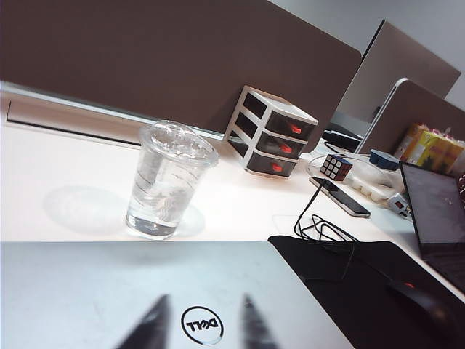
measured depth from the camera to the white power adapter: 909 mm
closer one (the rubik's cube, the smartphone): the smartphone
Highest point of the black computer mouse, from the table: 35 mm
